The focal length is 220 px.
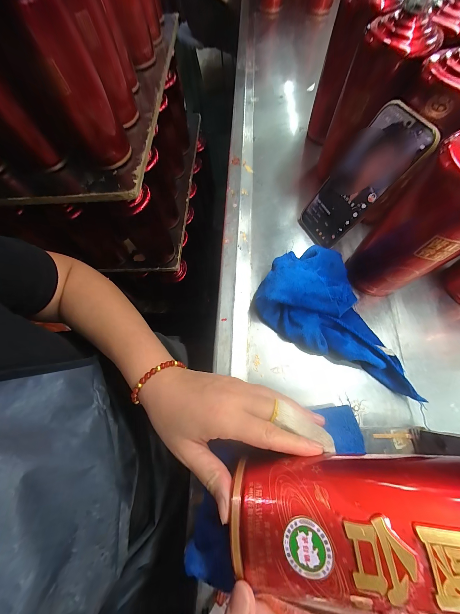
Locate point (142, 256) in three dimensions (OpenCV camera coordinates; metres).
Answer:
(-0.207, -0.120, 0.522)

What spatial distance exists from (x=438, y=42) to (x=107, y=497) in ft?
1.845

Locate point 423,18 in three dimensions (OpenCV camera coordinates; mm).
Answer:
(191, -284, 218)

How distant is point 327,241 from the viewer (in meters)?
0.322

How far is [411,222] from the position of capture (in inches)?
8.56

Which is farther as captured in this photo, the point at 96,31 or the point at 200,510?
the point at 96,31

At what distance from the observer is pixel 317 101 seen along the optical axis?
0.377m

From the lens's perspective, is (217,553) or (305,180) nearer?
(217,553)

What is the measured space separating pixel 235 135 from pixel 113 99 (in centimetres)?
20.6

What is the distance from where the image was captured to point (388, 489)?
145 mm

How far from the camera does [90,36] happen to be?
0.889ft

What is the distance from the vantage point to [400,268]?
0.245 metres

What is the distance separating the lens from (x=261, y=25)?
550mm

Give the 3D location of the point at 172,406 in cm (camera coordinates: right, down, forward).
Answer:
(-5.0, 8.6, 19.2)

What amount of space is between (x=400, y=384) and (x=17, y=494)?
1.157 feet

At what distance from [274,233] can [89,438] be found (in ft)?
1.109

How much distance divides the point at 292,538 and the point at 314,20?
38.06 inches

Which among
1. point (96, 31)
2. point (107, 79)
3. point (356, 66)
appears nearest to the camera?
point (356, 66)

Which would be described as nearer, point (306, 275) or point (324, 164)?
point (306, 275)

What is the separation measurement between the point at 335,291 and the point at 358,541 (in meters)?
0.208

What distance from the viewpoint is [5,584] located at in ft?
0.460

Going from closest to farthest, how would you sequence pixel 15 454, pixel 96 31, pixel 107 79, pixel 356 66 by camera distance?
pixel 15 454 < pixel 356 66 < pixel 96 31 < pixel 107 79

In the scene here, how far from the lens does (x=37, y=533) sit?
158mm
